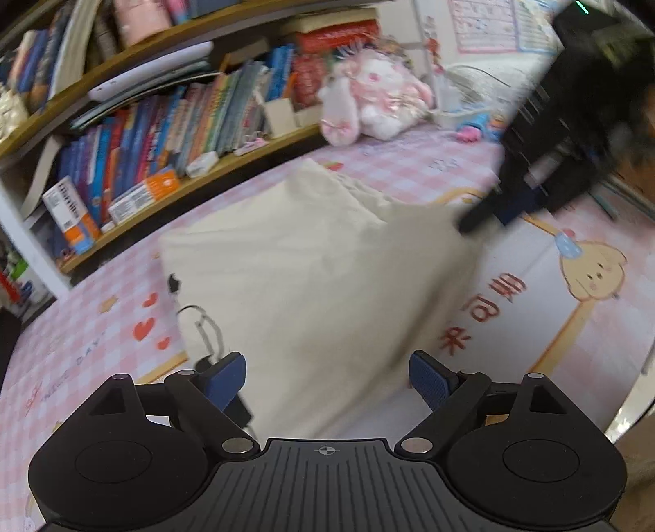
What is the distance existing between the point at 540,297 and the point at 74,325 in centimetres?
58.2

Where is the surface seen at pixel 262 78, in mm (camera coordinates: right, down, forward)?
(-131, -404, 500)

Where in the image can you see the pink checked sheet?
(409,164)

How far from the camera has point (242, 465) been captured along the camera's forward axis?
5.2 cm

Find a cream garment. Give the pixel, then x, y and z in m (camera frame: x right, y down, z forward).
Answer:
[311, 262], at (-0.016, -0.018, 0.296)

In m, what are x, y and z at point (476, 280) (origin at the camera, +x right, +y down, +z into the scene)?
(0.124, -0.001, 0.234)

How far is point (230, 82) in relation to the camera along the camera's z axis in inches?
18.87

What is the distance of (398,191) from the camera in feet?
1.19

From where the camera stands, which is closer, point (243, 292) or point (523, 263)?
point (523, 263)

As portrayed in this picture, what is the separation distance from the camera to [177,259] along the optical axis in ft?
1.05

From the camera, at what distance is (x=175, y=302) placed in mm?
287

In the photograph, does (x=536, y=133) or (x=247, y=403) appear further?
(x=247, y=403)

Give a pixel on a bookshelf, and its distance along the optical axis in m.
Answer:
(164, 135), 0.470 m

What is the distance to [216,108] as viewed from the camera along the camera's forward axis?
1.633 ft

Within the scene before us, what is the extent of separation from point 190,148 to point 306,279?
1.415ft

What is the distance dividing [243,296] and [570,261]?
31.3 cm

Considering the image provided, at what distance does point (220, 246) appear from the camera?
0.34m

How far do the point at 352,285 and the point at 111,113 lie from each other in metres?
0.55

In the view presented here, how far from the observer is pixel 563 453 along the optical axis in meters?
0.04

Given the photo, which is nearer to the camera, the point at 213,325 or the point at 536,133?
the point at 536,133
